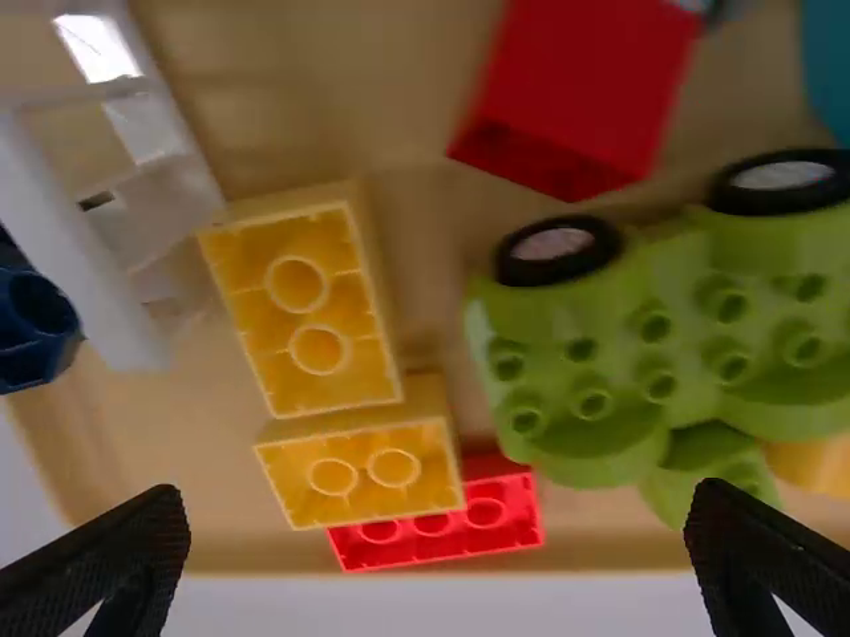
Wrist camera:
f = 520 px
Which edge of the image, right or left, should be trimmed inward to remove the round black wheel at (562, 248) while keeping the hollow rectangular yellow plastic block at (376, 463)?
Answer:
right
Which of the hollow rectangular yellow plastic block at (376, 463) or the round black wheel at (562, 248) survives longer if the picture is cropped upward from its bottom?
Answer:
the round black wheel
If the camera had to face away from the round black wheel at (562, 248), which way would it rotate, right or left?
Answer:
left
